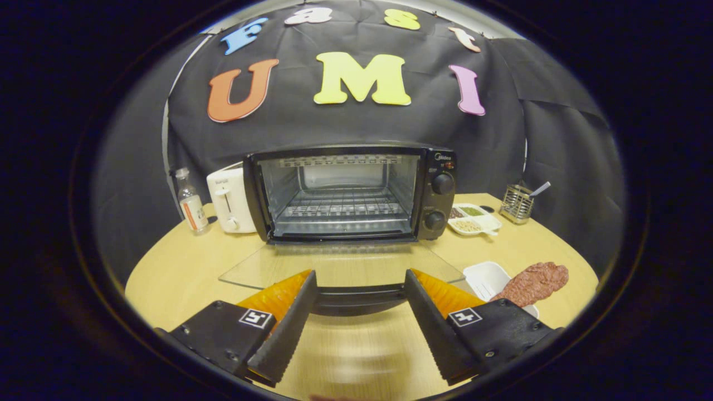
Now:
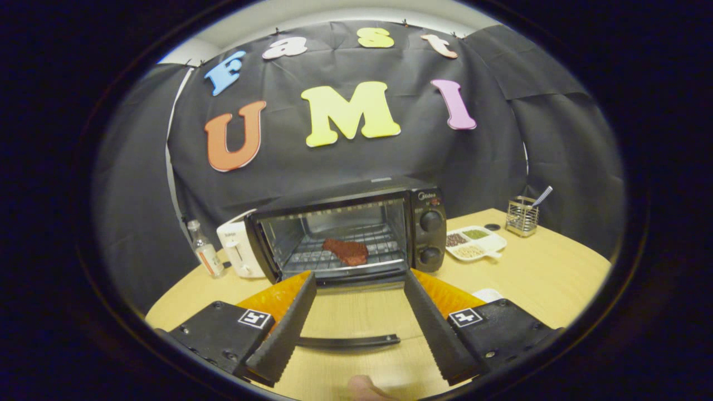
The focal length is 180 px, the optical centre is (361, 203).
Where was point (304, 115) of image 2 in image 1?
[316, 74]
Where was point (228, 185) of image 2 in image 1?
[223, 136]
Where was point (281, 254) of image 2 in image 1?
[276, 204]
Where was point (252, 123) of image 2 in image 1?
[260, 78]
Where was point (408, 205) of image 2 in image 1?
[423, 163]
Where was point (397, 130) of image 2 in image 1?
[408, 101]
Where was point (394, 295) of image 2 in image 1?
[394, 259]
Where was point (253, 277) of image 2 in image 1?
[241, 232]
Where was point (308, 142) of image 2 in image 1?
[316, 99]
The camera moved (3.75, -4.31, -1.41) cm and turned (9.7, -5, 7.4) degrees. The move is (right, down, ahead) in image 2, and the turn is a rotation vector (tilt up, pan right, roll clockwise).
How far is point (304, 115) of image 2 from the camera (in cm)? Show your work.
Same point in image 1: (316, 74)
Lens distortion: too large to triangulate
Depth by eye ~ 57.9 cm
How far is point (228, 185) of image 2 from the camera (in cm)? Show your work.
Same point in image 1: (223, 136)
Lens distortion: too large to triangulate
Depth by eye ~ 56.9 cm
